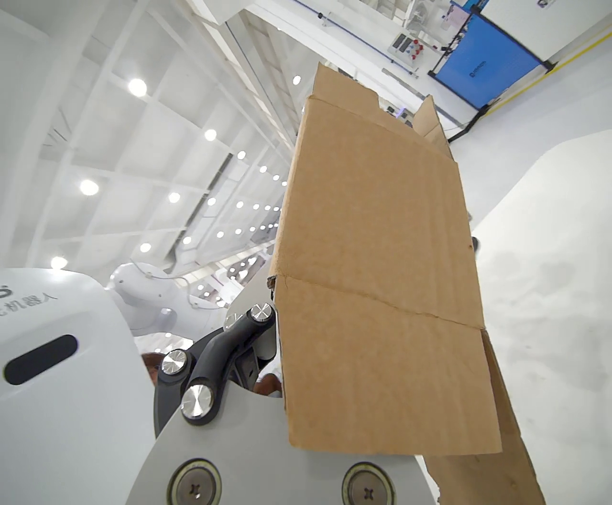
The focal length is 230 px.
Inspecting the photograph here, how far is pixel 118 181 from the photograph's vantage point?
3147mm

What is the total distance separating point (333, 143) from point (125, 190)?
4.12 m

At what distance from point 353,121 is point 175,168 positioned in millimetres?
4331

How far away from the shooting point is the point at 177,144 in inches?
139.45

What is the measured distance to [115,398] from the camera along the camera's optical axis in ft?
0.78

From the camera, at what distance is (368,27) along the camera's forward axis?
8.816 ft

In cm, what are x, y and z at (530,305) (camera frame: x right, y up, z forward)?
(31.9, -7.9, 27.6)

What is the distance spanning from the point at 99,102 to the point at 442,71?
4376mm

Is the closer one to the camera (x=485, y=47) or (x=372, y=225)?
(x=372, y=225)

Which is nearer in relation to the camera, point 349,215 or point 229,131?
point 349,215

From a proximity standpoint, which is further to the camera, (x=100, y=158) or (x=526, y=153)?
(x=100, y=158)

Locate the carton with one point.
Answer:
[377,286]

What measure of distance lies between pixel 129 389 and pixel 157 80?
3641 mm

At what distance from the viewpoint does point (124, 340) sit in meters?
0.28

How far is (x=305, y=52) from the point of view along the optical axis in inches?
154.43

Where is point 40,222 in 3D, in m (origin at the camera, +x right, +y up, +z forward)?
(-2.878, 0.273, 2.550)

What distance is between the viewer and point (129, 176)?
3.23 meters

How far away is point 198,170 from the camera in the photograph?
419.4 cm
